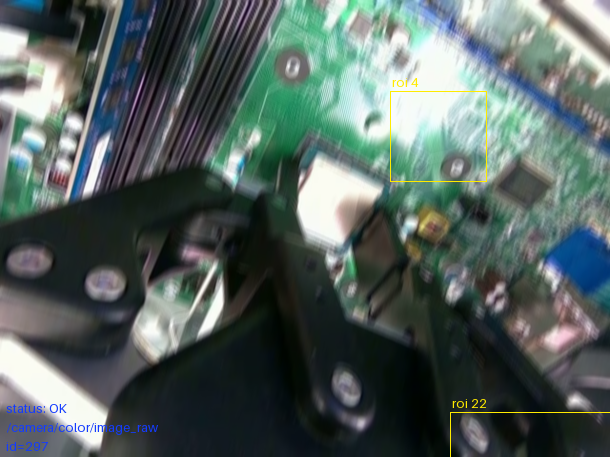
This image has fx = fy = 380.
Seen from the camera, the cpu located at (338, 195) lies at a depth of 6 inches.
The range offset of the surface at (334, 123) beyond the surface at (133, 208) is 2 inches.
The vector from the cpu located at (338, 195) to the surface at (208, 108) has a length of 2 inches.
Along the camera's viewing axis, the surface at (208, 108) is 5 inches out.
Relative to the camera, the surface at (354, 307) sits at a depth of 8 inches.
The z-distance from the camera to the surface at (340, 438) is 2 inches.
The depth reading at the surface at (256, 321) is 3 inches.
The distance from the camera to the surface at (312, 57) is 5 inches.
